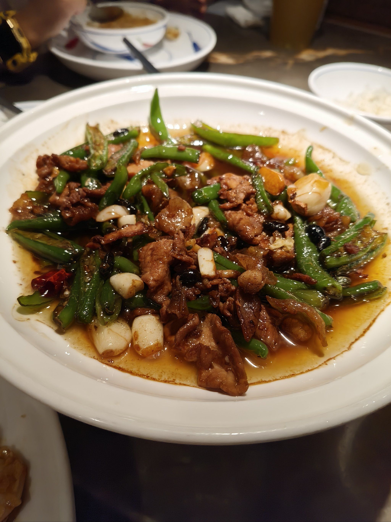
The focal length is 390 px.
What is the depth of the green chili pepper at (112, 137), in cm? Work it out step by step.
Edges: (71, 156), (139, 128)
Real span: about 5.3 cm
Apparent span = sqrt((139 - 71)^2 + (156 - 128)^2) = 74 px
Depth = focal length * real span / apparent span = 390 * 5.3 / 74 = 27.9 cm
